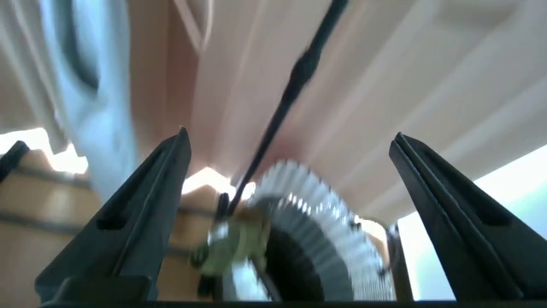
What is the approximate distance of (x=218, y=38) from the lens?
0.64 meters

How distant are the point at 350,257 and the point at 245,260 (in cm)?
34.7

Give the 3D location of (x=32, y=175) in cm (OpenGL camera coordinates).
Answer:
(-74.5, -6.7, -84.5)

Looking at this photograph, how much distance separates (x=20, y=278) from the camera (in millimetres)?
724

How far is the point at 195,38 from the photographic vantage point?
2.095 ft

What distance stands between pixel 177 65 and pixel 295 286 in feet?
2.65

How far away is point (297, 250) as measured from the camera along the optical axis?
967 millimetres

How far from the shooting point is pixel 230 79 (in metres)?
0.74

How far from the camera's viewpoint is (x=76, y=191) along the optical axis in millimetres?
869

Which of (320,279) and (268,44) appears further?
(320,279)

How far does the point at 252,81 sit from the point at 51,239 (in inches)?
28.78

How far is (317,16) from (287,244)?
738mm

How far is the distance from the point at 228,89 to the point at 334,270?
2.031ft

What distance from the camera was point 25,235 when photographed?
2.528 ft

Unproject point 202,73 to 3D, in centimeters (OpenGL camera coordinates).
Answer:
(-18.3, 21.0, -71.8)

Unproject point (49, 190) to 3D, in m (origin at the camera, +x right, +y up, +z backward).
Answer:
(-0.690, -0.112, -0.843)

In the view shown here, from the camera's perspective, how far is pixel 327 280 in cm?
86.8

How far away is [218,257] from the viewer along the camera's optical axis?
0.59 metres

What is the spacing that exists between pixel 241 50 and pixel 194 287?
2.357 feet
